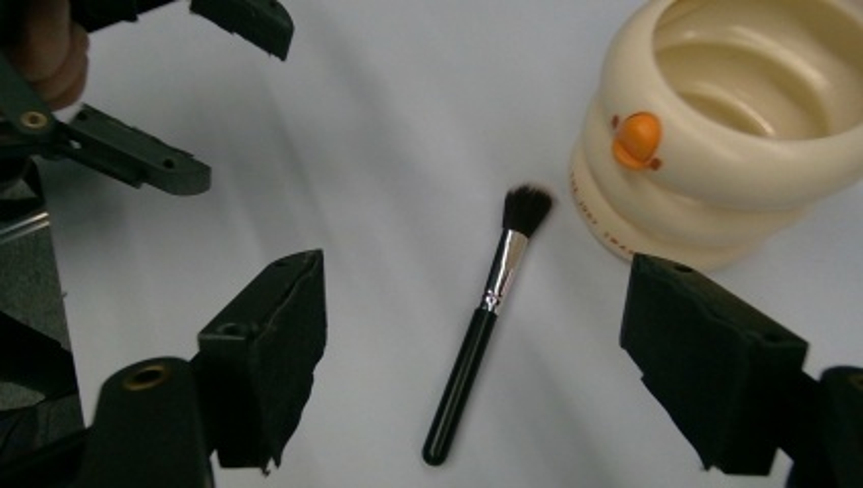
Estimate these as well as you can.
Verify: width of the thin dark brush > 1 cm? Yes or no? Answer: yes
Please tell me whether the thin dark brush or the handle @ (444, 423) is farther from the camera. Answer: the thin dark brush
